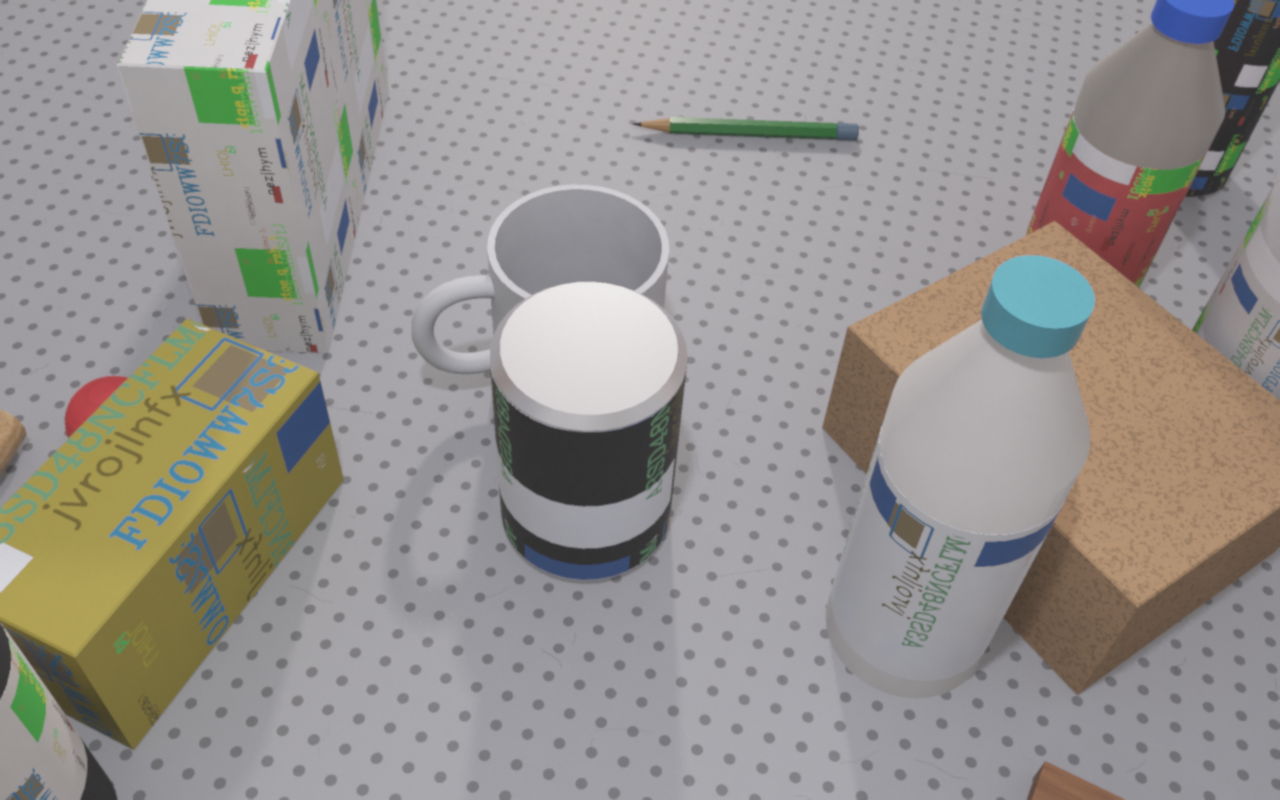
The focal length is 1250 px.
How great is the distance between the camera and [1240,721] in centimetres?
50.1

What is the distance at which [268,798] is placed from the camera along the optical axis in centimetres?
46.4

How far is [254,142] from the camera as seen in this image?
50.4cm

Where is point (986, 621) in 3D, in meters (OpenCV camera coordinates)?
(0.127, 0.081, 0.461)

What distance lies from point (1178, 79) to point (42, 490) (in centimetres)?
48.8

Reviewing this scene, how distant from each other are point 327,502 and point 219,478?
3.48 inches

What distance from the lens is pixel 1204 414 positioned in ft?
1.670

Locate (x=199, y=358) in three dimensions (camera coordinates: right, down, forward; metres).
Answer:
(-0.176, -0.017, 0.500)

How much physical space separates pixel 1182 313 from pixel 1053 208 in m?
0.099

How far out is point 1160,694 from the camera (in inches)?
19.96

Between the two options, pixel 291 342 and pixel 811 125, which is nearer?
pixel 291 342

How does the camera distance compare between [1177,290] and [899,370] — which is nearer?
[899,370]

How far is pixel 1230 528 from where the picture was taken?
474 millimetres

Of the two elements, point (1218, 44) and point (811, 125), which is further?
point (811, 125)

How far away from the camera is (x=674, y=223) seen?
0.672 m

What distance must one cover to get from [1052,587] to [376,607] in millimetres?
271

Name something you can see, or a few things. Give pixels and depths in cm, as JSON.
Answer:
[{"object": "bottle", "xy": [1138, 137], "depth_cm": 55.2}]

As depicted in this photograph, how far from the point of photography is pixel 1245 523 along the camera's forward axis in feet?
1.559
